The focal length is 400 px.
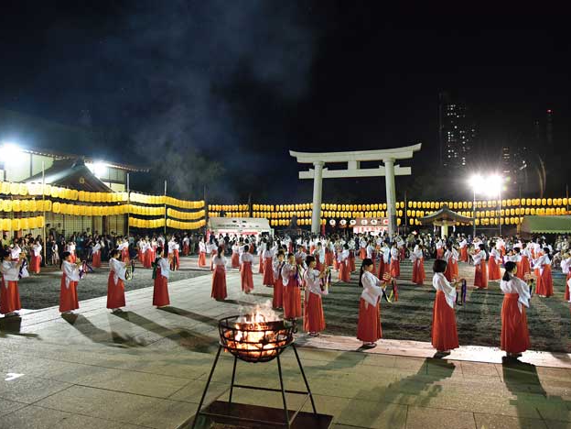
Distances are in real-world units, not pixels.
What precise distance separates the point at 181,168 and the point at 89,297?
28227 mm

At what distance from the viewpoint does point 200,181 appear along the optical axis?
4004cm

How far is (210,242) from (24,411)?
22.6m

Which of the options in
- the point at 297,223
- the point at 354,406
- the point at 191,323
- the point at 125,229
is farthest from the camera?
the point at 297,223

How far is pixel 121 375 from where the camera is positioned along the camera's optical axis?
5.11 meters

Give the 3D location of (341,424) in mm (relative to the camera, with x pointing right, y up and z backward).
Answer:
(535, -1996, -3826)

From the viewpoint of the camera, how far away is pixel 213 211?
135ft

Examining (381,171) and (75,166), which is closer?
(75,166)

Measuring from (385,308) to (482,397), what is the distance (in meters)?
5.78

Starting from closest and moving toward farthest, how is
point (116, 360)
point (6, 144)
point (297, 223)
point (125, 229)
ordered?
point (116, 360)
point (6, 144)
point (125, 229)
point (297, 223)

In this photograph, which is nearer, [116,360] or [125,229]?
[116,360]

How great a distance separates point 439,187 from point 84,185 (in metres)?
39.5

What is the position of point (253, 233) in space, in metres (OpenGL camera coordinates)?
(-2.53, -1.46, -31.37)

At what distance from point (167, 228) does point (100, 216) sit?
816 centimetres

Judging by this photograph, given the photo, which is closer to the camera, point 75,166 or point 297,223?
point 75,166

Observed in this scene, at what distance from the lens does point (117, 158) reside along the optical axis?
29.5m

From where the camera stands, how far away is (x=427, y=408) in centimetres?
420

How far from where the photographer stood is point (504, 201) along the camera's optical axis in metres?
35.6

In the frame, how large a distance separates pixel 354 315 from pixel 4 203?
15539 millimetres

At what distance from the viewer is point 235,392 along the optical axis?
461 centimetres

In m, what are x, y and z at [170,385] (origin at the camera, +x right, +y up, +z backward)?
(-1.36, -2.02, -4.78)

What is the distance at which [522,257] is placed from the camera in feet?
48.8

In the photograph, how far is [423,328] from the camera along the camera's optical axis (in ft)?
26.8
